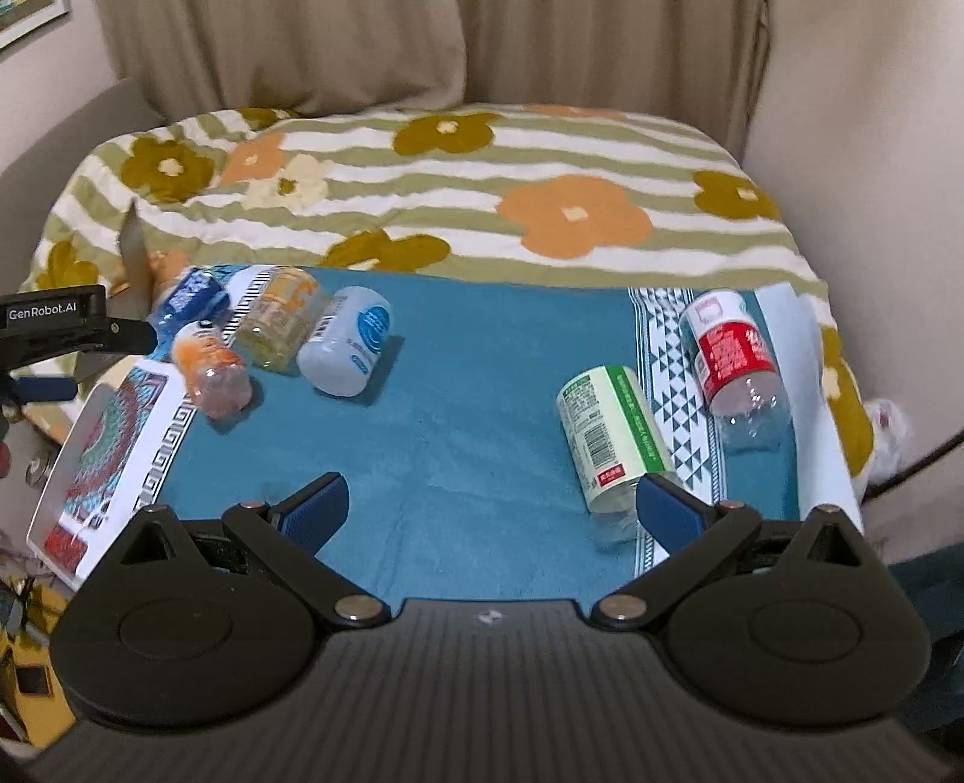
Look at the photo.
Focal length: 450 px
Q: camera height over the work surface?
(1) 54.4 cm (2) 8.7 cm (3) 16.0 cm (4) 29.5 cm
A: 4
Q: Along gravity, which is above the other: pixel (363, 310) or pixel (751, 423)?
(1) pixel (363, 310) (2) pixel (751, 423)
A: 1
